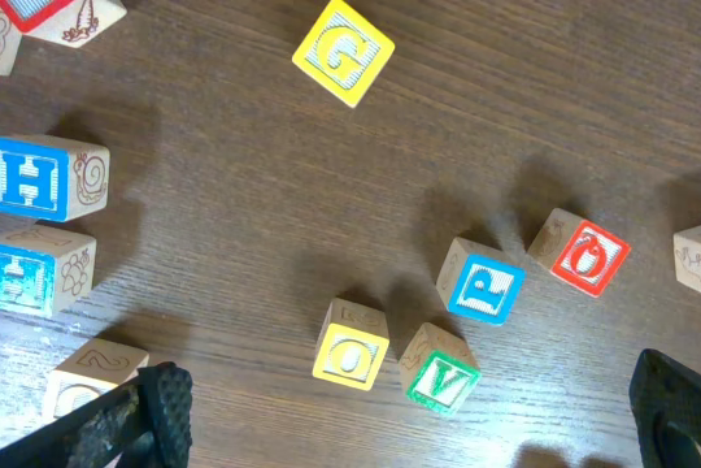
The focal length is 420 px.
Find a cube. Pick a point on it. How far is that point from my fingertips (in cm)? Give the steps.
Where the fingertips would meet: pixel (393, 384), depth ≈ 9.5 cm
Cube: pixel (343, 52), depth ≈ 16.8 cm
Ahead = object depth - fingertip depth = 16.8 - 9.5 = 7.3 cm
Right of the fingertips ≈ -2.1 cm
Down from the fingertips ≈ -10.6 cm
Straight-line distance = √(ahead² + right² + down²) = √(7.3² + (-2.1)² + (-10.6)²) = 13.0 cm
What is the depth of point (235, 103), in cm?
19.8
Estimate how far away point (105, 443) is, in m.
0.065
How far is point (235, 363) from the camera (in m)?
0.232
